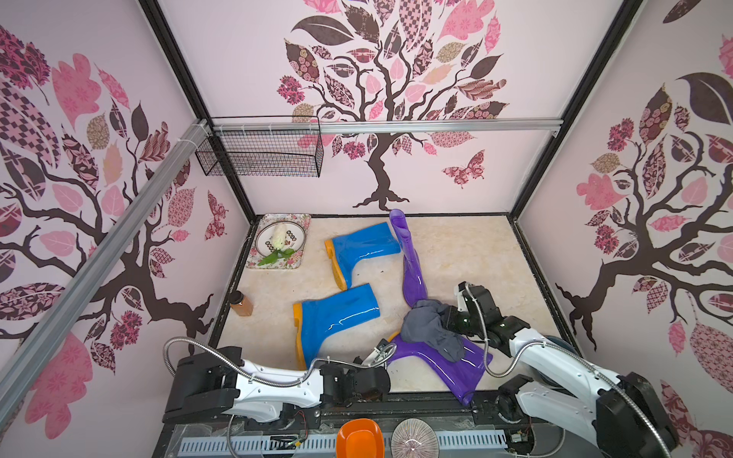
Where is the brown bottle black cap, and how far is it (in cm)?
(242, 305), 87.6 cm
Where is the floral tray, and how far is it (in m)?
(256, 257), 1.086 m
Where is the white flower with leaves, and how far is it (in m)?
(279, 232), 1.108 m
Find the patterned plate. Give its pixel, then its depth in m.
(295, 237), 1.142 m
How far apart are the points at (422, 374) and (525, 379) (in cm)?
27.2
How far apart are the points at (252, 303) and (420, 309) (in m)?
0.578
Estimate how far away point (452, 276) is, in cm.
104.1
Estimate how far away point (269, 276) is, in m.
1.039
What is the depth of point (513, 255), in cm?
110.0
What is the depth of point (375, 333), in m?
0.895
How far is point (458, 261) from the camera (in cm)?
108.2
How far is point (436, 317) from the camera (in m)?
0.803
